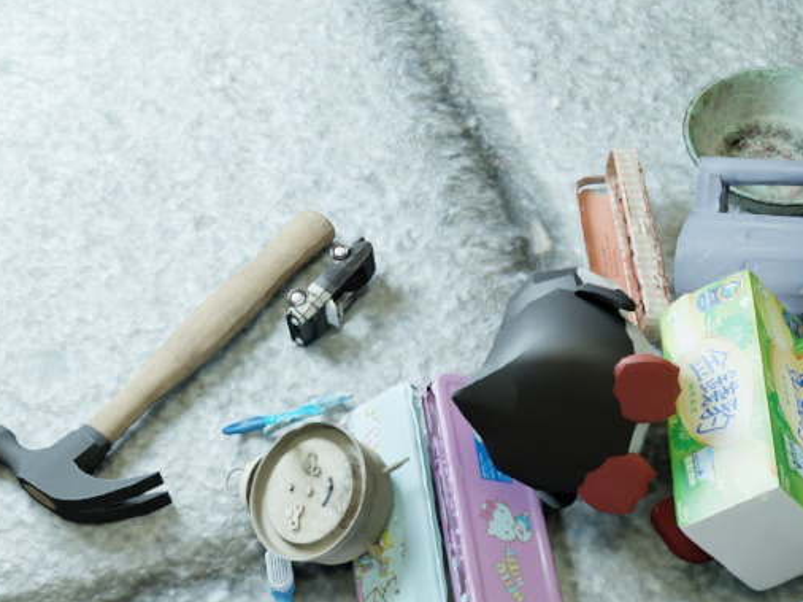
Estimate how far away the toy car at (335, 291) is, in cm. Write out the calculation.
Endpoints: (372, 245), (290, 336)
Physical span ≈ 9.3 cm
Apparent span = sqrt((372 - 290)^2 + (336 - 245)^2) = 122 px
Focal length ≈ 1460 px
Distance from the camera = focal length * physical span / apparent span = 1460 * 9.3 / 122 = 111.3 cm
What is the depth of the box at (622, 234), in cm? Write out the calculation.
Endpoints: (609, 152), (653, 342)
Physical span ≈ 15.1 cm
Apparent span = sqrt((653 - 609)^2 + (342 - 152)^2) = 195 px
Distance from the camera = focal length * physical span / apparent span = 1460 * 15.1 / 195 = 113.1 cm
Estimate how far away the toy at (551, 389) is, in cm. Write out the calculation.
Endpoints: (632, 299), (523, 484)
Physical span ≈ 14.8 cm
Apparent span = sqrt((632 - 523)^2 + (484 - 299)^2) = 215 px
Distance from the camera = focal length * physical span / apparent span = 1460 * 14.8 / 215 = 100.5 cm
